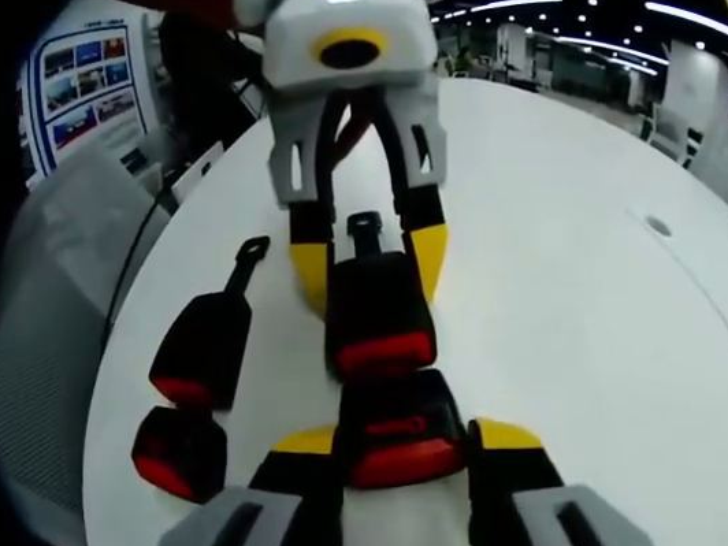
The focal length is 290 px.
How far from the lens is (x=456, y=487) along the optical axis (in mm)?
96

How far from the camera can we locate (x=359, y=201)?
28.1cm

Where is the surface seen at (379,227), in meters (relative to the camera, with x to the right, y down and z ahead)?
(0.012, -0.035, 0.223)

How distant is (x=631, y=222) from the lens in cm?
21.9

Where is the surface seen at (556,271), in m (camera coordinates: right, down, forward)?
(0.141, -0.004, 0.180)

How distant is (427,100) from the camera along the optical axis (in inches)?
5.12

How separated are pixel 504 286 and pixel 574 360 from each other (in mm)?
69

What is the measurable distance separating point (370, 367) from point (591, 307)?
0.156 meters

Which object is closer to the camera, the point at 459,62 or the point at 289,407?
the point at 289,407

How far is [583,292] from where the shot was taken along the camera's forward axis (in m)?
0.162

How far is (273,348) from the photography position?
0.166 metres

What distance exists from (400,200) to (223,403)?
0.145 metres

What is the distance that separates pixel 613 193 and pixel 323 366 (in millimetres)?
403

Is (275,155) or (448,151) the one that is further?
(448,151)

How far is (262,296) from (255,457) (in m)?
0.114

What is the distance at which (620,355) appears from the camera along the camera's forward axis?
0.121 meters

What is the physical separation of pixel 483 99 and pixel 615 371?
0.901 metres

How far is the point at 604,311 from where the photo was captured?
0.147m

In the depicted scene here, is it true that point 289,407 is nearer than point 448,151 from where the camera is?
Yes

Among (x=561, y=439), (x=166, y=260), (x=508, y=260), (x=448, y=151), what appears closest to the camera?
(x=561, y=439)

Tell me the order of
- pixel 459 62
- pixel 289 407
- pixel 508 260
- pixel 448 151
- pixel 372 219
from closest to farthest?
pixel 289 407
pixel 508 260
pixel 372 219
pixel 448 151
pixel 459 62

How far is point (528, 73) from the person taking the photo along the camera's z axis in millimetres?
3788

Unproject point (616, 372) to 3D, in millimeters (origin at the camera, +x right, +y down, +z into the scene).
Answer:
(148, 57, 114)
